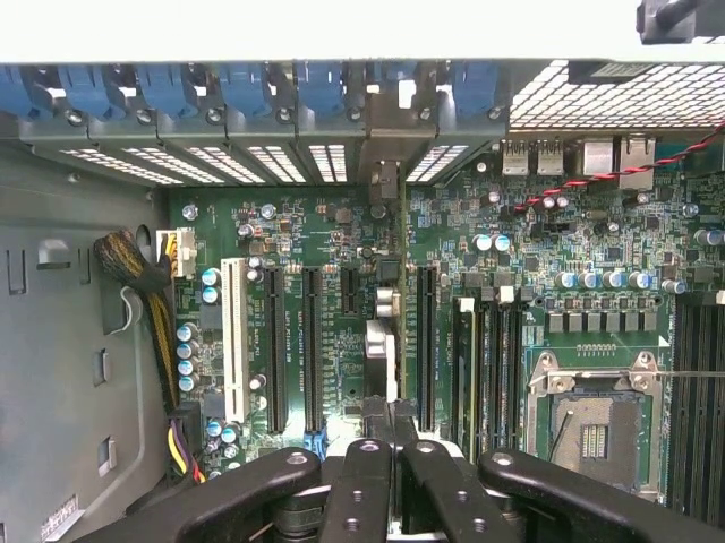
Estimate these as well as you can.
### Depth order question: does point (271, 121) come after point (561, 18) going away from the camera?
yes

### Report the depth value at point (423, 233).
approx. 0.241 m

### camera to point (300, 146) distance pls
approx. 0.144 m

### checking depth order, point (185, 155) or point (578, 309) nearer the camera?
point (185, 155)

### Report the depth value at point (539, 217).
approx. 0.241 m

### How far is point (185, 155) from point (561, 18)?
approx. 0.121 m

